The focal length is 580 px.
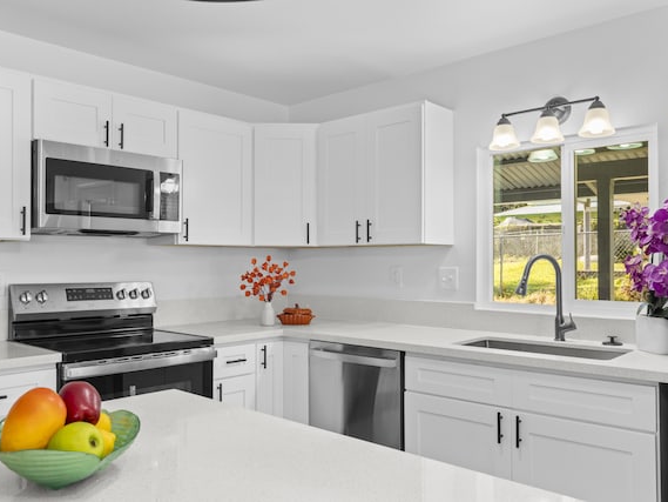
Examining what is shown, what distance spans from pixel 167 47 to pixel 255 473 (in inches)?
107

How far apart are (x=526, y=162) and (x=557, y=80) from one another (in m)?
0.45

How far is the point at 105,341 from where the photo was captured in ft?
9.42

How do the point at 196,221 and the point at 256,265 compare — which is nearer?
the point at 196,221

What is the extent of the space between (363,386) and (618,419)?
1.21 metres

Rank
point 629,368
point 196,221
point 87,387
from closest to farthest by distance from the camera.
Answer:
1. point 87,387
2. point 629,368
3. point 196,221

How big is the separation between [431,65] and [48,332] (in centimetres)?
260

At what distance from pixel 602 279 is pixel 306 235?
1719 millimetres

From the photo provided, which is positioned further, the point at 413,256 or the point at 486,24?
the point at 413,256

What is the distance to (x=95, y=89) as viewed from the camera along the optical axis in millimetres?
2924

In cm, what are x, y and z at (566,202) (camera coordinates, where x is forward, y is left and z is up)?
(305, -121, 25)

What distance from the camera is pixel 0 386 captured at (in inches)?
90.2

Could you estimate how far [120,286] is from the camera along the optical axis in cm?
328

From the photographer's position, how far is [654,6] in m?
2.70

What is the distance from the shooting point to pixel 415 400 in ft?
9.12

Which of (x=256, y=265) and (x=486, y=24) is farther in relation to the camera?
(x=256, y=265)

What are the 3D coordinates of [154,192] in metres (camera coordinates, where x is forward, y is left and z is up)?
(3.09, 0.96, 0.31)

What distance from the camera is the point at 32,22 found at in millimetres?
2818

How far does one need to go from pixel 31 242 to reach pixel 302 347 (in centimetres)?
154

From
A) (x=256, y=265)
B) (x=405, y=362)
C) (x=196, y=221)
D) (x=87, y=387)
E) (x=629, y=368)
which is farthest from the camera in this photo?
(x=256, y=265)

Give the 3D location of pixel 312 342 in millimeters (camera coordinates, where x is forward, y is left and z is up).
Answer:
(3250, 119, -511)

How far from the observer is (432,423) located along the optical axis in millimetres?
2707

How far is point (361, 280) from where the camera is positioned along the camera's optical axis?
12.7 feet
